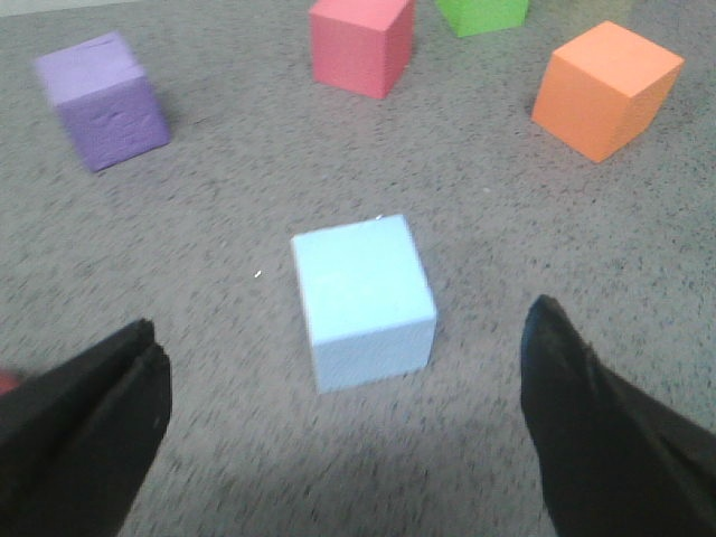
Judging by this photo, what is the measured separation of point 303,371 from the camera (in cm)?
29.5

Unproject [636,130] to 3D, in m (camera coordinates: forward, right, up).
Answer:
(0.386, 0.194, 0.079)

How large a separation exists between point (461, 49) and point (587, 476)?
0.432 meters

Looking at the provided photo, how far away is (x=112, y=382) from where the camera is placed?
83mm

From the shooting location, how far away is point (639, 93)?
34.0 centimetres

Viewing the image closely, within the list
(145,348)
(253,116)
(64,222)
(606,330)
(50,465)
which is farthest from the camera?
(253,116)

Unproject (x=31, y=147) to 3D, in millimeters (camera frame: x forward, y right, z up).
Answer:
(398, -235, 69)

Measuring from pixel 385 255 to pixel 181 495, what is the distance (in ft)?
0.485

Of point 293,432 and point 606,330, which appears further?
point 606,330

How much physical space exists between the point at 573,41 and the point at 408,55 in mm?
130

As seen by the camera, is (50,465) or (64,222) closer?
(50,465)

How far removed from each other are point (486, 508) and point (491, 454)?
2.5 centimetres

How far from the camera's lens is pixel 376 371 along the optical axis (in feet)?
0.930

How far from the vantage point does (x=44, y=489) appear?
0.221 feet

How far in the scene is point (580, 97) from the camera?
1.194 feet

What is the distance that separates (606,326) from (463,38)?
279mm

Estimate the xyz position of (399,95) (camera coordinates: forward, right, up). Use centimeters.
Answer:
(42.9, 3.2, 11.6)

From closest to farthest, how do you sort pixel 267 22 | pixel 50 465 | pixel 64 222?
pixel 50 465 < pixel 64 222 < pixel 267 22

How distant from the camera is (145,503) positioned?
0.844ft

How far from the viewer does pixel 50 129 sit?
0.409m

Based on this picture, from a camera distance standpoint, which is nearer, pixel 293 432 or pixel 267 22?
pixel 293 432

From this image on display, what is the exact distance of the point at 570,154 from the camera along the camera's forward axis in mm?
389

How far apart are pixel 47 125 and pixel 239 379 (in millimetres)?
260
